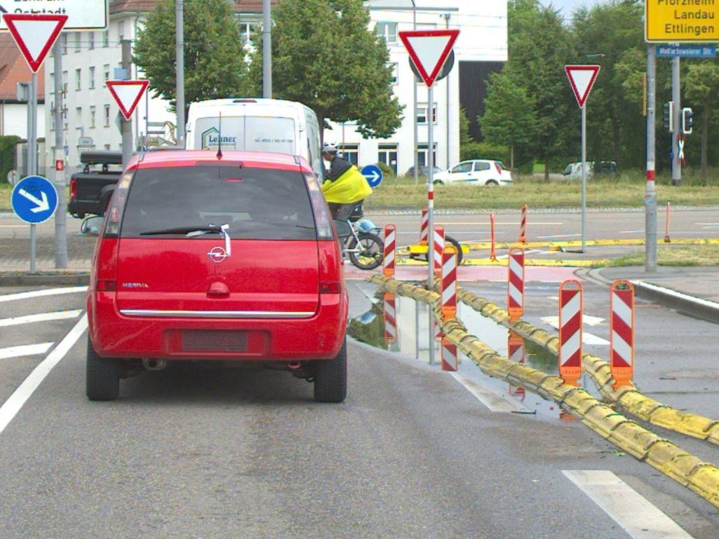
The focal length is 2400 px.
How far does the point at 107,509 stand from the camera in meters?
10.5

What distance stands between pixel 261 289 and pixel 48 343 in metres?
5.39

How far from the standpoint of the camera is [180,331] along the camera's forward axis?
14853 millimetres

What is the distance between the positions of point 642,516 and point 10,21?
961 inches

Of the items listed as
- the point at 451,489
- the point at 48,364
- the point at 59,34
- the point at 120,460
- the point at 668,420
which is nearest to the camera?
the point at 451,489

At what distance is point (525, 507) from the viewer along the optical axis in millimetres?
10720

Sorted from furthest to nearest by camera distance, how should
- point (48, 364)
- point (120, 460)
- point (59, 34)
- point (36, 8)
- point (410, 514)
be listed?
point (36, 8) → point (59, 34) → point (48, 364) → point (120, 460) → point (410, 514)

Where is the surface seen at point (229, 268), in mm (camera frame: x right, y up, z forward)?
(-808, 3, 14851)

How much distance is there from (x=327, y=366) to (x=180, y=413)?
4.01 feet

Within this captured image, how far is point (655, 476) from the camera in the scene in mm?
12056

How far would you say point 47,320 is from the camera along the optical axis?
2275 centimetres

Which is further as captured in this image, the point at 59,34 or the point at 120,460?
the point at 59,34

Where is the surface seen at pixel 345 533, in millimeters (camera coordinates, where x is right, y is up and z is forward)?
(-59, -1077, 9920)

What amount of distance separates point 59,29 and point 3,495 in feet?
64.1

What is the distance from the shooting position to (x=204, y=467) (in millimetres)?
11930

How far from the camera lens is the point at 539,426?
559 inches

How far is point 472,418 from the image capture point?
574 inches

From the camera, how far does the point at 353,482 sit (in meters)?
11.4

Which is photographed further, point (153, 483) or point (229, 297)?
point (229, 297)

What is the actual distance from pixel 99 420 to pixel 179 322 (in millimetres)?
984

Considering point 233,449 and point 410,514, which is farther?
point 233,449

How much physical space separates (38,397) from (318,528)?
226 inches

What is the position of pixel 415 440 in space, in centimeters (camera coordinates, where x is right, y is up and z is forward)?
(31, -95, 1353)
